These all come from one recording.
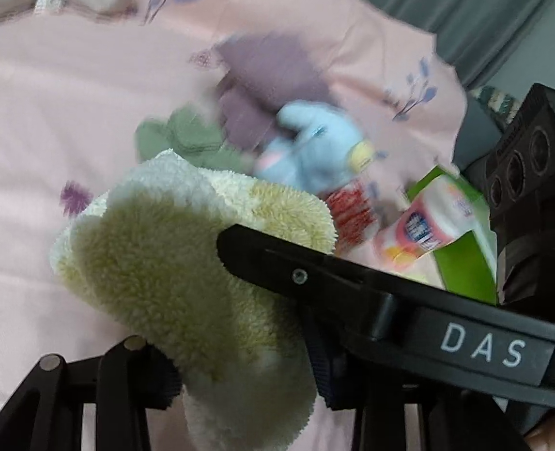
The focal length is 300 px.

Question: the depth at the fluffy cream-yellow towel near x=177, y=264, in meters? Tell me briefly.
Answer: Somewhere near 0.088 m.

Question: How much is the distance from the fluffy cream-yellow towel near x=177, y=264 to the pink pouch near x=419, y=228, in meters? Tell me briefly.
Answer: It comes to 0.251 m.

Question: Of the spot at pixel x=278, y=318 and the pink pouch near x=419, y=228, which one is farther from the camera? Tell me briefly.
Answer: Probably the pink pouch near x=419, y=228.

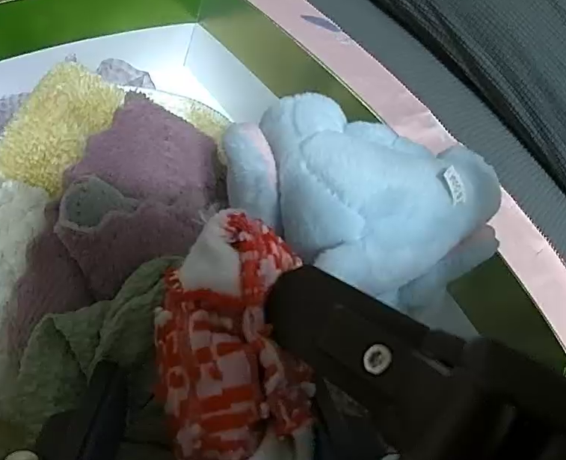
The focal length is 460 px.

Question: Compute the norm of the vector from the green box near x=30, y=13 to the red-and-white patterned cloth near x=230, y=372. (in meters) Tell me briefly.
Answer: Just about 0.188 m.

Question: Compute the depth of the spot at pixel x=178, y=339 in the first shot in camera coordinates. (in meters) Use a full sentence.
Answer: The camera is 0.081 m from the spot at pixel x=178, y=339 in the first shot.

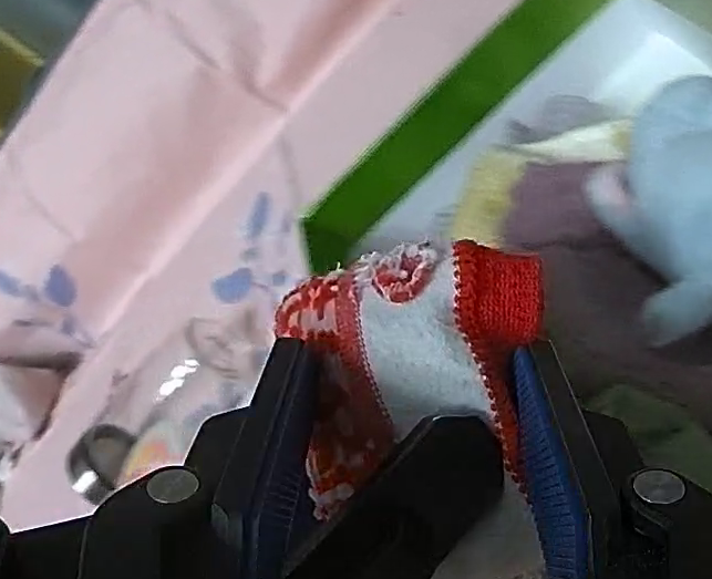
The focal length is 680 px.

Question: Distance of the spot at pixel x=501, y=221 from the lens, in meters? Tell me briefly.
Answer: Looks like 0.238 m.

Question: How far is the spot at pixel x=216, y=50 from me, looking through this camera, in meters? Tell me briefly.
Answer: 0.589 m or so.

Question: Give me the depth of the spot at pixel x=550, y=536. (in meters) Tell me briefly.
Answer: About 0.089 m.

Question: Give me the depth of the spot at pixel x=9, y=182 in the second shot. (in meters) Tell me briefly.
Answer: Close to 0.118 m.

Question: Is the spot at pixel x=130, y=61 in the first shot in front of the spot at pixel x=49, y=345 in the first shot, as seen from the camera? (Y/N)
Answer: N.

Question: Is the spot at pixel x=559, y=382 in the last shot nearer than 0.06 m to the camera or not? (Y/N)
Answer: N.

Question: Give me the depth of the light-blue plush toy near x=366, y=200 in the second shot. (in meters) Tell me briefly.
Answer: 0.129 m.

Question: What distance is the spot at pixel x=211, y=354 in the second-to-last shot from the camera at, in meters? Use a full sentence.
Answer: The spot at pixel x=211, y=354 in the second-to-last shot sits about 0.089 m away.

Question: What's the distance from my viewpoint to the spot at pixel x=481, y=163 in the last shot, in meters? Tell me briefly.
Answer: Its depth is about 0.267 m.

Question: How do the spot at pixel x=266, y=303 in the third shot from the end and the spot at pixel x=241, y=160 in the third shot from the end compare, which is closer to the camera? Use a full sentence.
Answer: The spot at pixel x=266, y=303 in the third shot from the end is nearer the lens.

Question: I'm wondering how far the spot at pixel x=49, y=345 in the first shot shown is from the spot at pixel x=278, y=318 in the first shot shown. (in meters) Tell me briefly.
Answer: 0.133 m

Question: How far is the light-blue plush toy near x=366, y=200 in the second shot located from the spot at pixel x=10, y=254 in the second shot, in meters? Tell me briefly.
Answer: Around 0.101 m.

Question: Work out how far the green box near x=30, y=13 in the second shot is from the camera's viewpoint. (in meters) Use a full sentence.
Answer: The green box near x=30, y=13 in the second shot sits about 0.173 m away.

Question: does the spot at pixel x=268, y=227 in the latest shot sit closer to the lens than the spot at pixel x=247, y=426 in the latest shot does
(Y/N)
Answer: N.

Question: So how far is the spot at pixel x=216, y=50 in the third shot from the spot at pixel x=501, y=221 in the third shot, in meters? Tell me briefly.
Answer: About 0.439 m apart.

